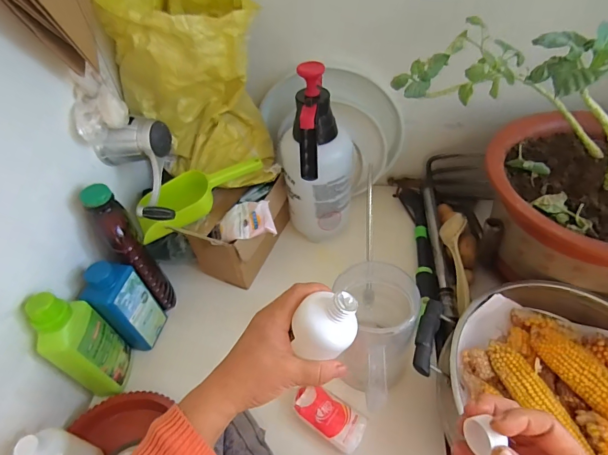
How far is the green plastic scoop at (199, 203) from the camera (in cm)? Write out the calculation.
Endpoints: (139, 224), (262, 162)
Real span ≈ 22.8 cm
Span in pixels = √((262 - 139)² + (224 - 162)²) = 138 px
Focal length ≈ 370 px
Distance = focal length × real span / span in pixels = 370 × 22.8 / 138 = 61.1 cm
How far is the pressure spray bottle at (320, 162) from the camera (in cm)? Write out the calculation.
Endpoints: (300, 63), (332, 236)
Real span ≈ 30.0 cm
Span in pixels = √((332 - 300)² + (236 - 63)²) = 176 px
Distance = focal length × real span / span in pixels = 370 × 30.0 / 176 = 63.1 cm
